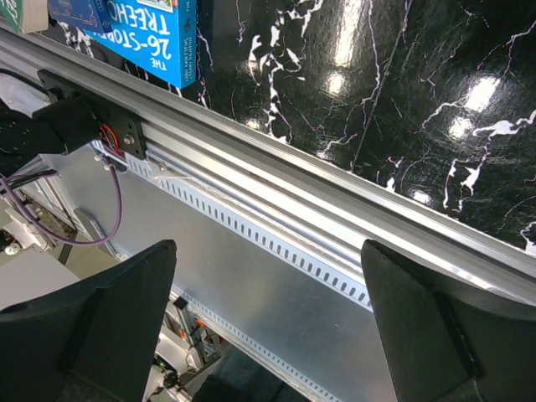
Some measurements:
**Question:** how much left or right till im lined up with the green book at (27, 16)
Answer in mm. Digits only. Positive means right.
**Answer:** -259

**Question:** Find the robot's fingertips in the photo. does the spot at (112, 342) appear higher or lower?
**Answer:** lower

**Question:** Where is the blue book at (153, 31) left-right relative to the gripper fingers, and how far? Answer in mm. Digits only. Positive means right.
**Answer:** -95

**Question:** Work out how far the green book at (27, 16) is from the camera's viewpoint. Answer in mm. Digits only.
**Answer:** 349

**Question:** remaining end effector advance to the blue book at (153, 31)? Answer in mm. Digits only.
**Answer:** 203

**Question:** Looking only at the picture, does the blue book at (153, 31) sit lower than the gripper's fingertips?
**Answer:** no

